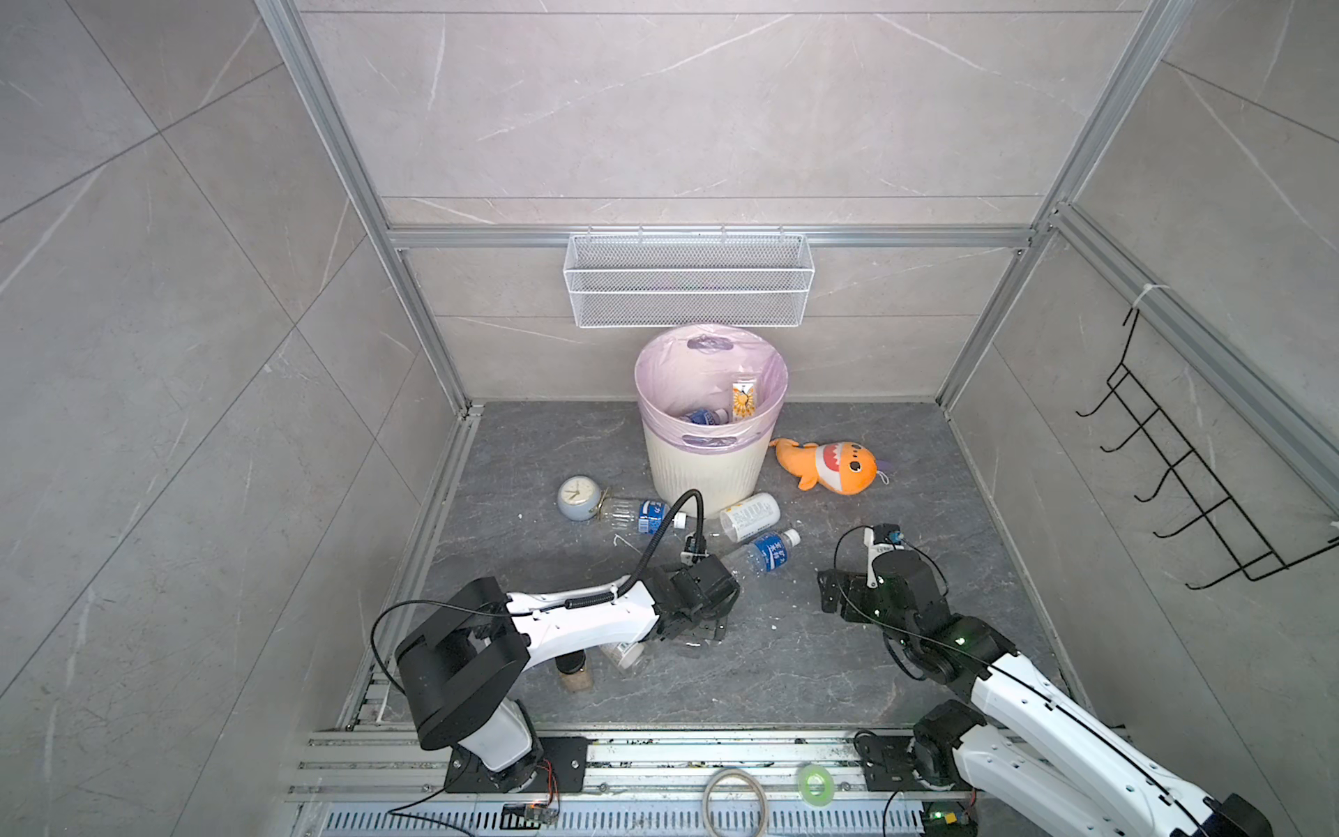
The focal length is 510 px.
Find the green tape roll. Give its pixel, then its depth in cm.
(803, 775), 74.4 cm
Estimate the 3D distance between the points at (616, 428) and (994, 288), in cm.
84.7
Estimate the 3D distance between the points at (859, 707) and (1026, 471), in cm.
58.1
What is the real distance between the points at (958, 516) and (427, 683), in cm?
98.4
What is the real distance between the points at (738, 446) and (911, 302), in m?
0.54
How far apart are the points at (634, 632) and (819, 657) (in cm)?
42.4
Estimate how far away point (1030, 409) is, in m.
0.99
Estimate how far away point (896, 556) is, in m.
0.66
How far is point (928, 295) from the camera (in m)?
1.04
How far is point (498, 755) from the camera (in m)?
0.60
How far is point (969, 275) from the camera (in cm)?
100.4
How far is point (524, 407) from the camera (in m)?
1.22
